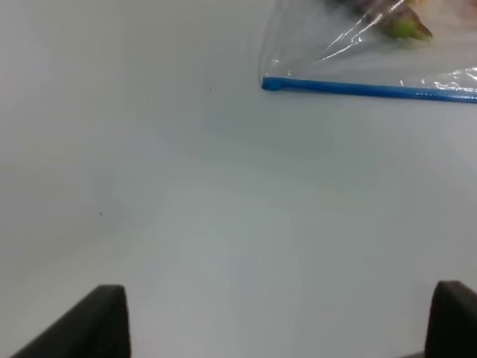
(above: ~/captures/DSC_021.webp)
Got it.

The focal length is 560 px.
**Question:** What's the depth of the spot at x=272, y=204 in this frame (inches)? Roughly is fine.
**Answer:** roughly 13 inches

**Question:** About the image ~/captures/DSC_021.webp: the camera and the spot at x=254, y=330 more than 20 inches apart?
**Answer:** no

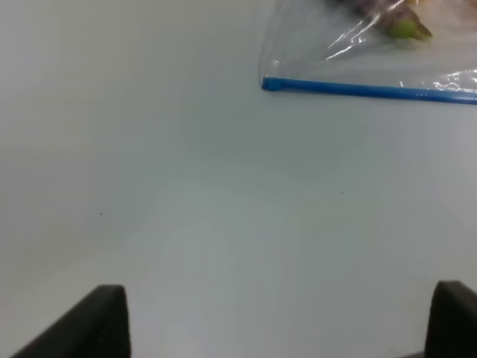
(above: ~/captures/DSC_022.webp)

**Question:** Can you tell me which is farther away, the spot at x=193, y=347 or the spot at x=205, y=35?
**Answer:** the spot at x=205, y=35

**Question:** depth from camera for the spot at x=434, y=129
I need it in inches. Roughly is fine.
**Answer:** roughly 15 inches

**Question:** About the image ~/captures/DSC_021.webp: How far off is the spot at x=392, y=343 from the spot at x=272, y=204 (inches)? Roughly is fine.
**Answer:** roughly 4 inches

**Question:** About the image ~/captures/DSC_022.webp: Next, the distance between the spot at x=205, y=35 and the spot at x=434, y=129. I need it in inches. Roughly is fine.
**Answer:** roughly 7 inches

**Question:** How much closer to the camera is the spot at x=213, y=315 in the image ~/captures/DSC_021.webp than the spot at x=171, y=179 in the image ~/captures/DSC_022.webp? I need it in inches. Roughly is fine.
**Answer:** 2 inches

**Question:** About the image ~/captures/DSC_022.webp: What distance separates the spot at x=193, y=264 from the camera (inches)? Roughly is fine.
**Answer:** roughly 12 inches

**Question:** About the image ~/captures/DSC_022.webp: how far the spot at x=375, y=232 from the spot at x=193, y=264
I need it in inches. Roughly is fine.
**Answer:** roughly 4 inches

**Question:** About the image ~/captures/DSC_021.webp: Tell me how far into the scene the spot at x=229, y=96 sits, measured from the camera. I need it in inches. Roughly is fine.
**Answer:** roughly 15 inches

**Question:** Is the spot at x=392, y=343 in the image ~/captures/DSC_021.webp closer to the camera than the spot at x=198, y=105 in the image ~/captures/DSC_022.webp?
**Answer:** yes

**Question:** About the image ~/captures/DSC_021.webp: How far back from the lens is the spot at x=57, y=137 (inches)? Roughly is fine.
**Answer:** roughly 13 inches

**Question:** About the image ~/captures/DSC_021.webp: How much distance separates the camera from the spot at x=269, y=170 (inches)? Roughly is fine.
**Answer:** roughly 13 inches

